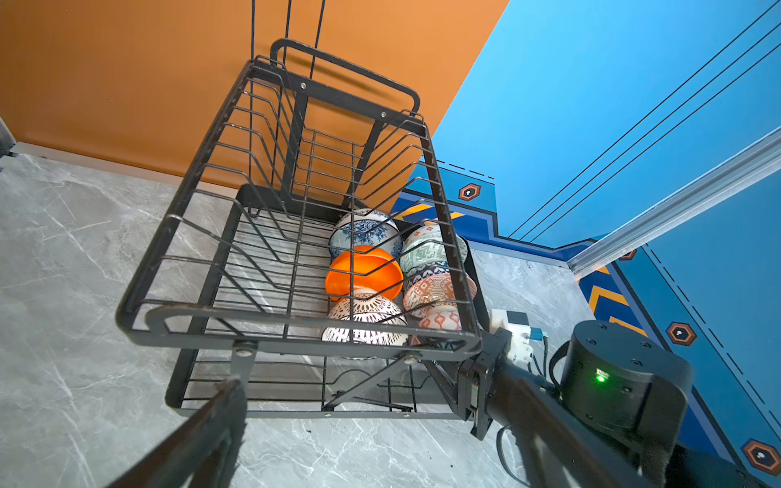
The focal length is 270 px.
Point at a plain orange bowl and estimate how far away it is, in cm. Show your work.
Pixel: (380, 277)
Edges: (328, 273), (401, 271)
Apparent size = sqrt((401 - 328)^2 + (273 - 271)^2) = 73 px
Actual size ≈ 10.6 cm
Depth = focal length * actual size / apparent size = 270 * 10.6 / 73 = 39.2 cm
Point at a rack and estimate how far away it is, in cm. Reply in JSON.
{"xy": [269, 245], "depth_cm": 44.9}
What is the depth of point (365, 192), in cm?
54.0
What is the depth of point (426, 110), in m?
0.418
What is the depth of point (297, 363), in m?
0.368
